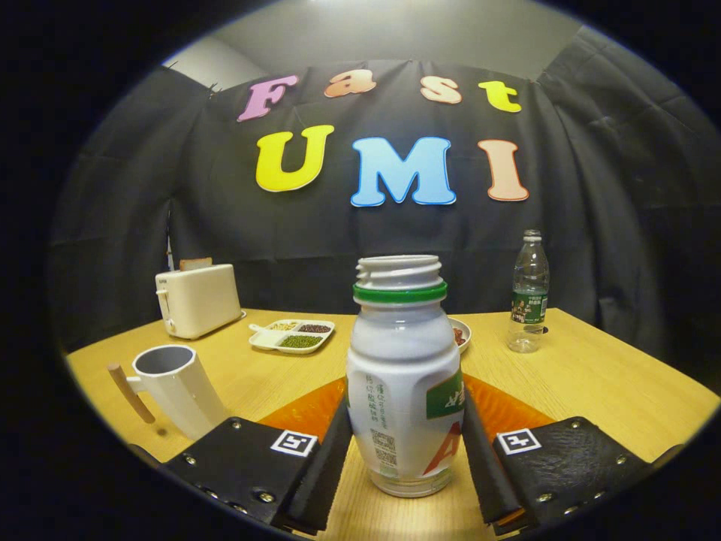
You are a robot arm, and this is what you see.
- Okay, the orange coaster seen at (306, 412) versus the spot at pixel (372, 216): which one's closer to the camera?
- The orange coaster seen at (306, 412)
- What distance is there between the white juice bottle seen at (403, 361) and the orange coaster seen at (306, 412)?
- About 58 millimeters
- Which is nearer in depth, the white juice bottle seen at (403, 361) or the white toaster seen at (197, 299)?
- The white juice bottle
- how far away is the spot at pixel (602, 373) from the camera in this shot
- About 186 millimeters
